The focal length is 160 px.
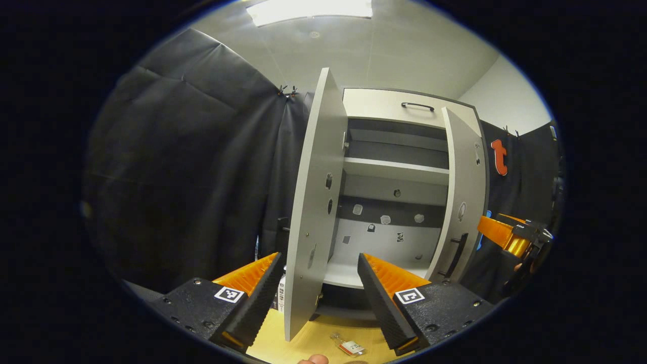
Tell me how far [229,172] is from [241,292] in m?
0.651

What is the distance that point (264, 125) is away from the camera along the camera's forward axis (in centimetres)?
80.9

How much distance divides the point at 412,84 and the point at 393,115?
1.424 meters

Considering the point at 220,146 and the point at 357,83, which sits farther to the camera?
the point at 357,83

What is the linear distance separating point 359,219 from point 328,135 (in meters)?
0.502

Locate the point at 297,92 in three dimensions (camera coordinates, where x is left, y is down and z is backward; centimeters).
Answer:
(17.9, -76.2, -99.4)

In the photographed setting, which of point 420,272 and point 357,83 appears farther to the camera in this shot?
point 357,83

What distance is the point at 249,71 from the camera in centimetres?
57.5

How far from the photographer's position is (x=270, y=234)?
2.744 feet

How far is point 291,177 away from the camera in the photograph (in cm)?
88.9

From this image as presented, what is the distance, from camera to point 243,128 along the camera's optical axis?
0.658 m

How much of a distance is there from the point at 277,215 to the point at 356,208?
17.13 inches

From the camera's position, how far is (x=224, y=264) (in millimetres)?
550

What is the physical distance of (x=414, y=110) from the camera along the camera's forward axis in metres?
0.416

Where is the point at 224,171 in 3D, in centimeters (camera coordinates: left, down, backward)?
(40.5, -5.9, -58.1)

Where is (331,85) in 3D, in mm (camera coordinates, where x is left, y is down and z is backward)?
(-18, -222, -264)

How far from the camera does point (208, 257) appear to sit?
46.8cm

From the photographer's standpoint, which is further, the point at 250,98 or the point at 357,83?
the point at 357,83

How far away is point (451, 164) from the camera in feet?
0.847

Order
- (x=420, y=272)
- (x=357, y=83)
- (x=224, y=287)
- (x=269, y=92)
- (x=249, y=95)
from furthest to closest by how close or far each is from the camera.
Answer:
(x=357, y=83) > (x=269, y=92) > (x=249, y=95) > (x=420, y=272) > (x=224, y=287)

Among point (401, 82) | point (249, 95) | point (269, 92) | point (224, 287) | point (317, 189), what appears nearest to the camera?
point (224, 287)

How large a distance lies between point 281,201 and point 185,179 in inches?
21.36

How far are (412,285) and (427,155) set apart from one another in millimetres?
727
